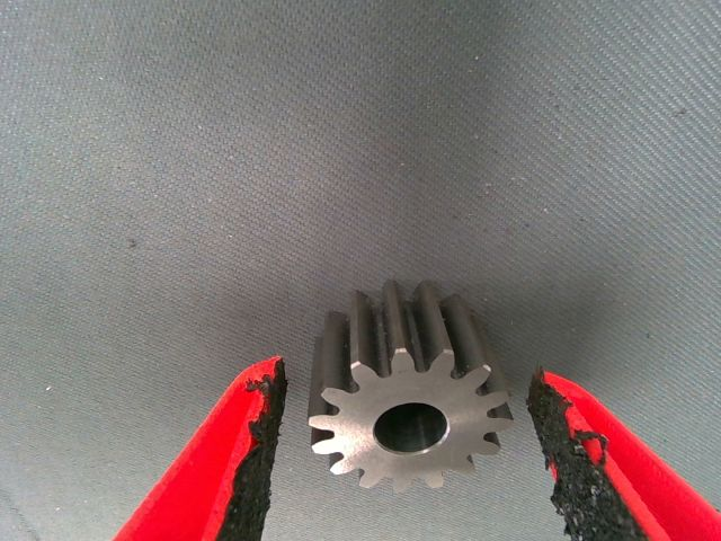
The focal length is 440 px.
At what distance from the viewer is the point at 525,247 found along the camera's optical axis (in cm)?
10.0

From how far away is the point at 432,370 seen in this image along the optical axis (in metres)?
0.08

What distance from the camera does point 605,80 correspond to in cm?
8.4

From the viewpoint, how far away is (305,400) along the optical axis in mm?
121

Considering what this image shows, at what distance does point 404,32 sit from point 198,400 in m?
0.10

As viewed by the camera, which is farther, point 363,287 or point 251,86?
point 363,287

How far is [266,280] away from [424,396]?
44 millimetres

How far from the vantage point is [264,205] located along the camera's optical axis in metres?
0.09

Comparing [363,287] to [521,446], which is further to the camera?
[521,446]

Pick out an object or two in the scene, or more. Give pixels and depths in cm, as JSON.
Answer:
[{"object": "gear", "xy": [407, 419], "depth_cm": 9.5}]

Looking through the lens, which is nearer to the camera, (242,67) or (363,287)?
(242,67)

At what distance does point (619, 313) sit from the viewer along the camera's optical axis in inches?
4.36

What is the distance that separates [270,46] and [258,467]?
0.07 m

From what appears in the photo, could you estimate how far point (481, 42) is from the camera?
0.262 feet

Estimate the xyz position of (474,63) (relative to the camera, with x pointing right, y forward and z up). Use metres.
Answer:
(0.020, 0.081, 0.040)

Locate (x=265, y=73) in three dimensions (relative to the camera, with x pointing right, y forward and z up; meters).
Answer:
(-0.019, 0.079, 0.037)

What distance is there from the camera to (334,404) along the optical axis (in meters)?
0.08
